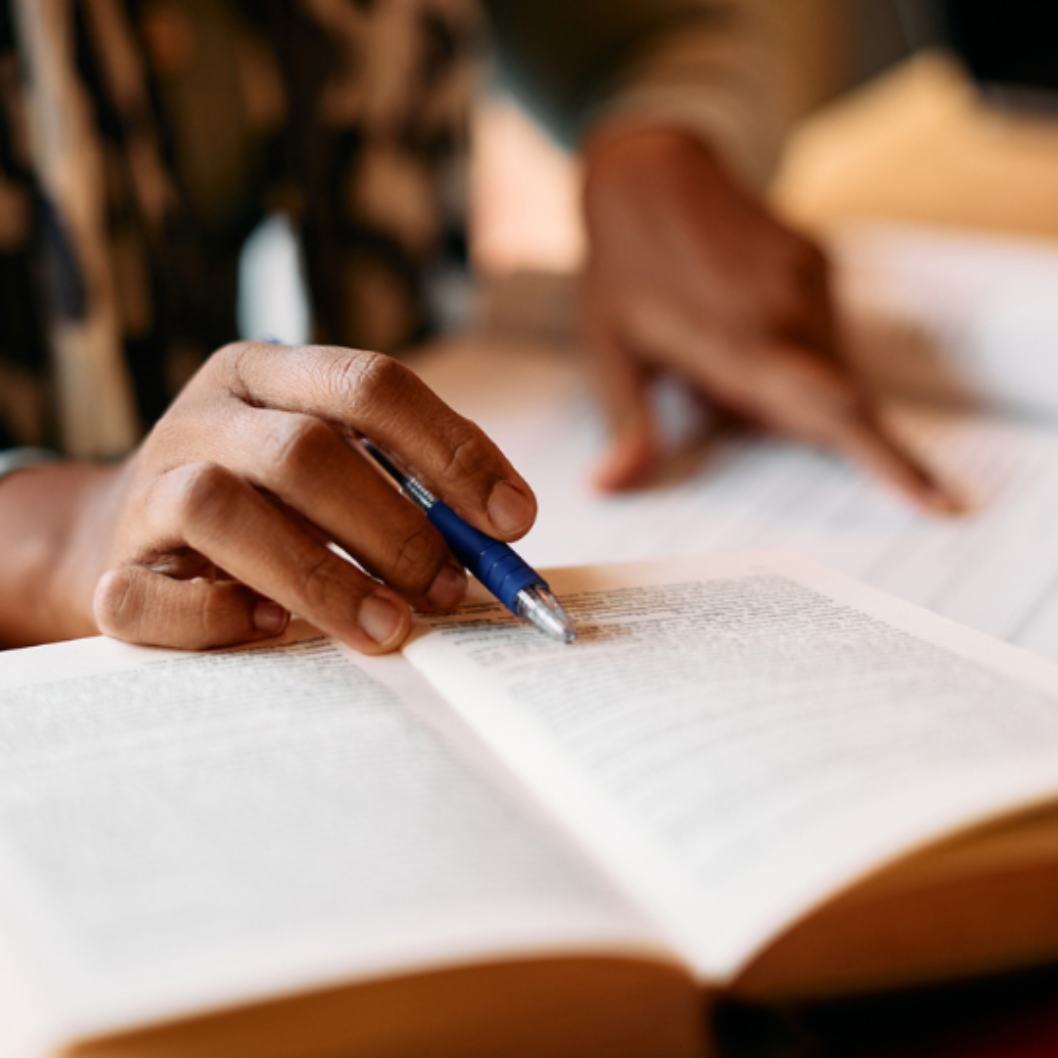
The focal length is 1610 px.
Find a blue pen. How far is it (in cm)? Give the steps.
Pixel: (486, 557)
Edges: (361, 441), (573, 639)
Span in pixels = √((573 - 361)² + (639 - 441)²) = 290 px
Real span ≈ 7.6 cm
Distance = focal length × real span / span in pixels = 1610 × 7.6 / 290 = 42.2 cm
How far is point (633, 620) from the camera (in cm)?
42.3
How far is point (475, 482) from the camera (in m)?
0.42
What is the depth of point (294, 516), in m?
0.43
